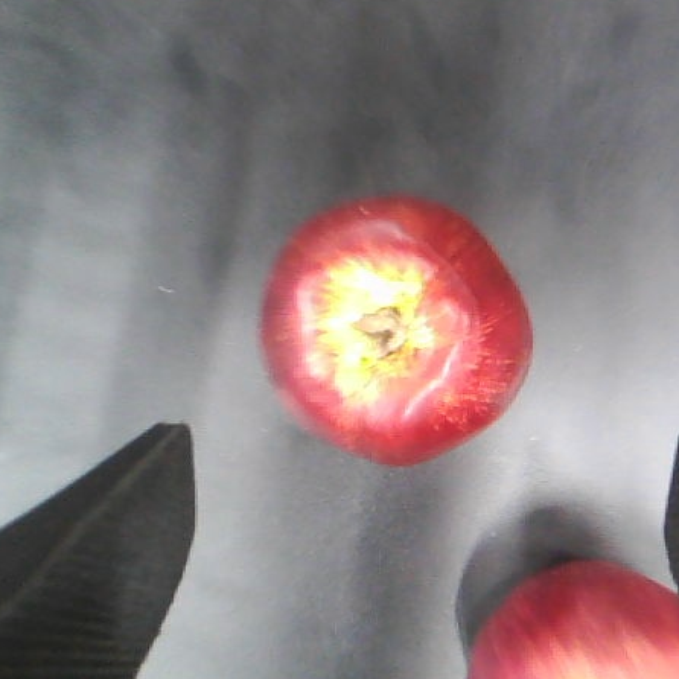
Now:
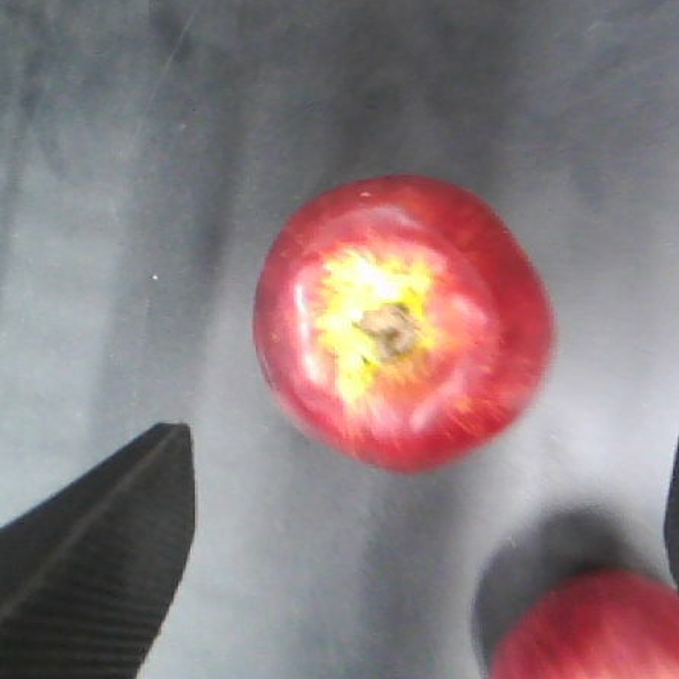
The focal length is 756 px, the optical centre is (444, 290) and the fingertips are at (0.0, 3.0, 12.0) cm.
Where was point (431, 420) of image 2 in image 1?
[421, 413]
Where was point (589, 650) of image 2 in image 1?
[565, 629]
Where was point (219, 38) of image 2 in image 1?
[230, 74]
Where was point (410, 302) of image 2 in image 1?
[404, 306]
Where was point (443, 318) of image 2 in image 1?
[433, 321]
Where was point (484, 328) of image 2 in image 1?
[469, 329]
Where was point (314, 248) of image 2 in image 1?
[317, 258]
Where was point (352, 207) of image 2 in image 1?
[352, 222]
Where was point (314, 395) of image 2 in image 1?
[314, 390]
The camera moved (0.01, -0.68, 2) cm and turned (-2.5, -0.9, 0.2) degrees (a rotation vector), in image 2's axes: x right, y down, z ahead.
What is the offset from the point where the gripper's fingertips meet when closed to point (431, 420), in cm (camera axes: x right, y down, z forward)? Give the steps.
In image 1: (421, 413)
Lens distortion: small
With the camera's turn undone = (421, 413) rotated by (2.5, 0.9, -0.2) degrees = (433, 379)
Parallax in y = 379 - 420 = -41 px
Pixels from centre = 379 - 290 = 89 px
Depth = (focal length * move down - pixels from centre * move ahead) / parallax = (756 * (-0.68) - 89 * 2) / (-41) = (-514.08 - 178) / (-41) = -692.08 / (-41) = 16.9 cm
Right of the camera = (x - centre x) * depth / focal length = (431 - 444) * 16.9 / 756 = -0.3 cm
Down from the camera = (y - centre y) * depth / focal length = (420 - 290) * 16.9 / 756 = 2.9 cm
From the fingertips = (right, down, depth) - fingertips = (-0.3, 2.9, 16.9) - (0.0, 3.0, 12.0) = (-0.3, -0.1, 4.9) cm
Between the fingers? no
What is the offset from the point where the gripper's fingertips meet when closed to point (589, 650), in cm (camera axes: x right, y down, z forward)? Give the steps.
In image 1: (565, 629)
Lens distortion: small
With the camera's turn undone = (565, 629) rotated by (2.5, 0.9, -0.2) degrees = (576, 591)
Parallax in y = 591 - 650 = -59 px
Pixels from centre = 591 - 290 = 301 px
Depth = (focal length * move down - pixels from centre * move ahead) / parallax = (756 * (-0.68) - 301 * 2) / (-59) = (-514.08 - 602) / (-59) = -1116.08 / (-59) = 18.9 cm
Right of the camera = (x - centre x) * depth / focal length = (589 - 444) * 18.9 / 756 = 3.6 cm
Down from the camera = (y - centre y) * depth / focal length = (650 - 290) * 18.9 / 756 = 9.0 cm
From the fingertips = (right, down, depth) - fingertips = (3.6, 9.0, 18.9) - (0.0, 3.0, 12.0) = (3.6, 6.0, 6.9) cm
Between the fingers? no
